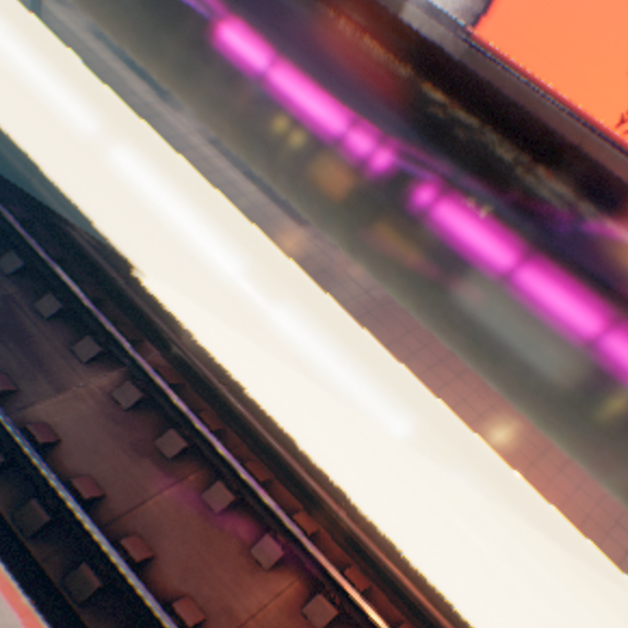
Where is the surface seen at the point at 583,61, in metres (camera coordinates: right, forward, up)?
(3.26, 8.53, 2.99)

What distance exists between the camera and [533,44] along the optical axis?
8.87 metres

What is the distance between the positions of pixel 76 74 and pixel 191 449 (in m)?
9.50

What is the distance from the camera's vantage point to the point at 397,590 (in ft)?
30.2

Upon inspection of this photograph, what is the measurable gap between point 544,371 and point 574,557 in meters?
0.10

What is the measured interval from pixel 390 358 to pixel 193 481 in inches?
137

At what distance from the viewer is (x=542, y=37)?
28.8ft

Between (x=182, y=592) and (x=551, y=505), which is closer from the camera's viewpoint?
(x=182, y=592)

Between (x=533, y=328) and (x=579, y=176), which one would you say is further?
(x=579, y=176)

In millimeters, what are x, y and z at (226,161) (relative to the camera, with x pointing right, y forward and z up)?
(-1572, 12993, 2701)

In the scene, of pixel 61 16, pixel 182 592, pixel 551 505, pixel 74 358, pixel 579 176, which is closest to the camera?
pixel 579 176

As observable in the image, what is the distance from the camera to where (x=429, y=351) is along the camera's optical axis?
36.1 ft

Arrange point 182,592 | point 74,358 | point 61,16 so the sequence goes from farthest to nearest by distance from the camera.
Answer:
point 61,16 → point 74,358 → point 182,592

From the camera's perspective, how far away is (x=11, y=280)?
10863 millimetres

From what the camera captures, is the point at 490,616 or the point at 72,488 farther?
the point at 72,488

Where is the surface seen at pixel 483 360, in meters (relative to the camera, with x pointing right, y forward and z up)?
(0.10, 0.39, -0.03)

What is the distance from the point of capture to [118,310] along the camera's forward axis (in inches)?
438

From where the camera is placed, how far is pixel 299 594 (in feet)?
28.2

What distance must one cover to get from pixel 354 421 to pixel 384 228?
0.37 feet

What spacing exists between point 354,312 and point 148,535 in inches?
183

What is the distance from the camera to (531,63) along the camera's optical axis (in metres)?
8.96

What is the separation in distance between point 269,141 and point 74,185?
15 centimetres

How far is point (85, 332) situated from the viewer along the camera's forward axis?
34.7 ft
